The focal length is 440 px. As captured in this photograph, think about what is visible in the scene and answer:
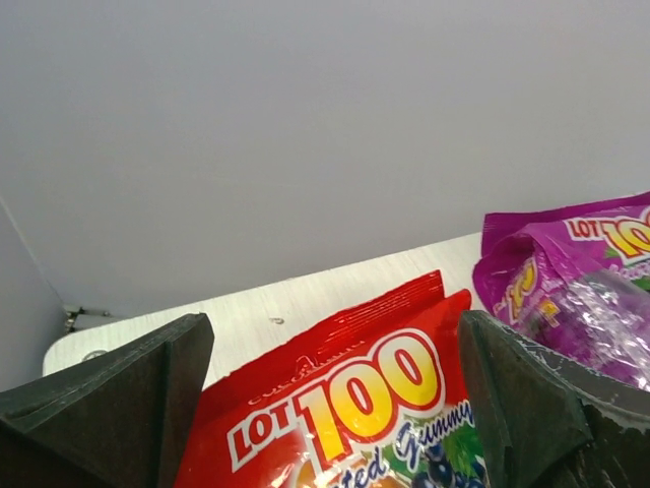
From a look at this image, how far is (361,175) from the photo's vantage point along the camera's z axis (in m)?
0.443

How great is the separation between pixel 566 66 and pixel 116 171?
43.8 cm

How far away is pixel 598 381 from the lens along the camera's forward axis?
81mm

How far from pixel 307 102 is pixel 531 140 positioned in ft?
0.707

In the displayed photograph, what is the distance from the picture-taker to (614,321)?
0.498 ft

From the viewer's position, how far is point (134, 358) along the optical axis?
10.2cm

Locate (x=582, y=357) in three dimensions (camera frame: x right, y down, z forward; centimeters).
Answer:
(9.7, 4.3, 15.6)

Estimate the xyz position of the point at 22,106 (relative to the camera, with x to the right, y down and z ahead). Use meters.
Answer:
(-0.275, -0.126, 0.419)

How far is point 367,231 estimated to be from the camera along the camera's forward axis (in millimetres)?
493

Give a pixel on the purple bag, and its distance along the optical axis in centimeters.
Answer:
(633, 295), 15.9 centimeters

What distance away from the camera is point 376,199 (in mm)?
463

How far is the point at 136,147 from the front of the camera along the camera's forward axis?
0.442m

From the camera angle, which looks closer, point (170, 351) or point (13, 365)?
point (170, 351)

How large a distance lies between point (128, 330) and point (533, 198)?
406 mm

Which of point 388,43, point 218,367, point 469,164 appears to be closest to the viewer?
point 218,367

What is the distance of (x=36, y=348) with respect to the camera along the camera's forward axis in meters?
0.570

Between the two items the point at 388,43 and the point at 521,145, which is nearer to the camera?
the point at 388,43

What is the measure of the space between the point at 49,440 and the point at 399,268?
0.192 meters

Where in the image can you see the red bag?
(346, 408)
